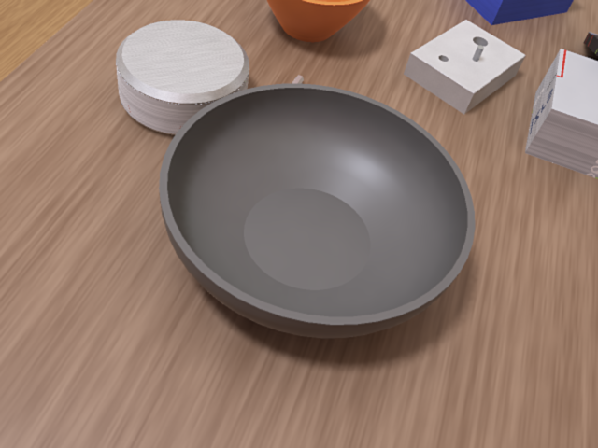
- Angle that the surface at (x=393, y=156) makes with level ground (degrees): 53
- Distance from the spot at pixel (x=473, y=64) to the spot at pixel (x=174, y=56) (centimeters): 22
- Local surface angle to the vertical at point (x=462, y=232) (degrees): 6
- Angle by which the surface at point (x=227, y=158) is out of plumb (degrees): 51
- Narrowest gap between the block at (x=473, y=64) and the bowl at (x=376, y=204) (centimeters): 10
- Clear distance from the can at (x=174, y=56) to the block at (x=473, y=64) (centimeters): 13
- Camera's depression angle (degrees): 50
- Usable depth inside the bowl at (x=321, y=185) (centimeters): 4
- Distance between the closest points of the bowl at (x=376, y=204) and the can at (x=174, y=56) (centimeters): 2
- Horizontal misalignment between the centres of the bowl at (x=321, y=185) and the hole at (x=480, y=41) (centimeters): 24
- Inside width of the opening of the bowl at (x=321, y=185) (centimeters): 16
